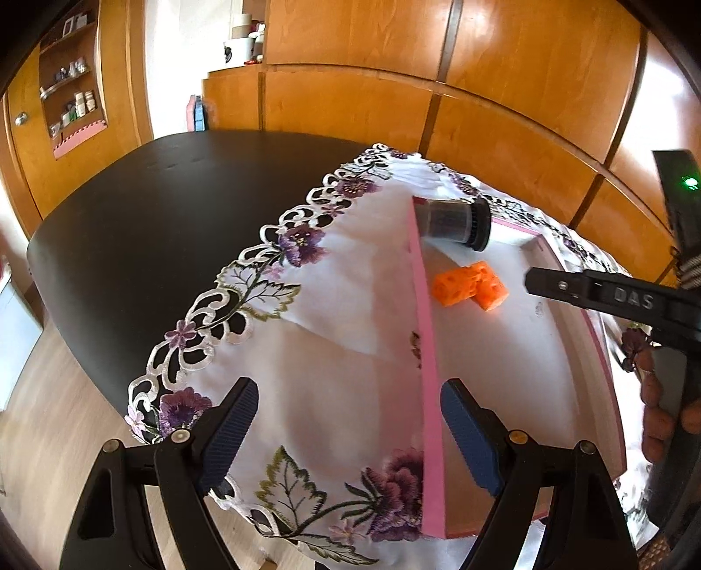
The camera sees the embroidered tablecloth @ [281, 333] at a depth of 18.7 cm.
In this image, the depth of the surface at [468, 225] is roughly 23.7 cm.
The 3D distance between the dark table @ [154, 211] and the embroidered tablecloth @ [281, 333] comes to 28.4 cm.
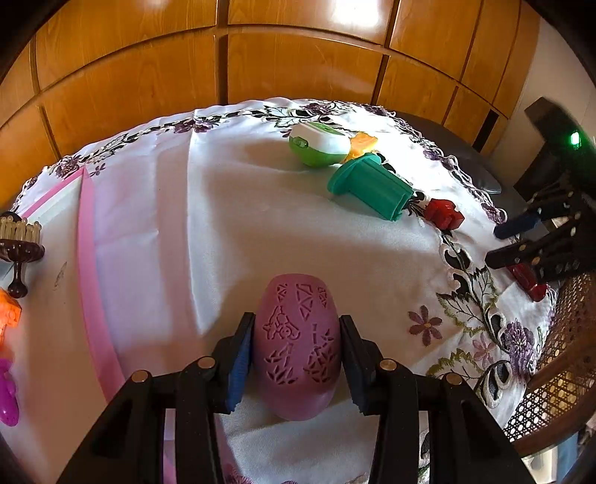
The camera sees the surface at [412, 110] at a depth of 52.6 cm.
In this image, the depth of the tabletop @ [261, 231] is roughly 16.4 cm.
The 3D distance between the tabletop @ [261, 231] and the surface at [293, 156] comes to 11.8 cm.
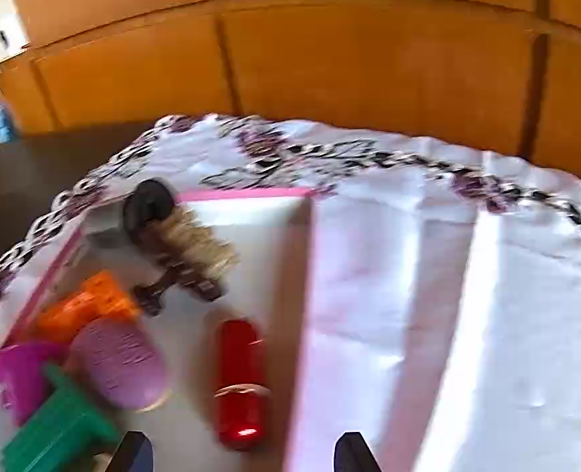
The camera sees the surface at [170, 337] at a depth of 24.0 cm.
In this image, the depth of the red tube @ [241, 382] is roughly 18.5 cm.
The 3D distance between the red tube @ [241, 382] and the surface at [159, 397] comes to 4.4 cm.
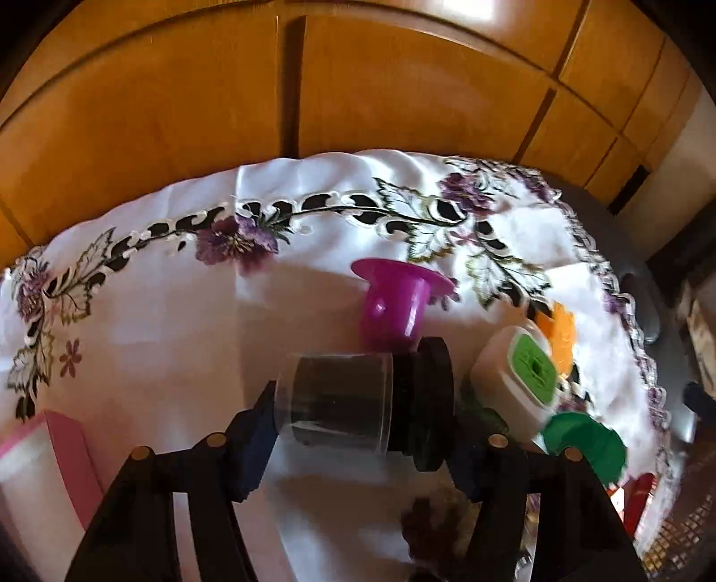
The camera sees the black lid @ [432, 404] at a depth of 8.5 cm.
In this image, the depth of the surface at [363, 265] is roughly 13.5 cm.
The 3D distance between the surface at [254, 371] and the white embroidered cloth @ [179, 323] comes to 5.6 cm.
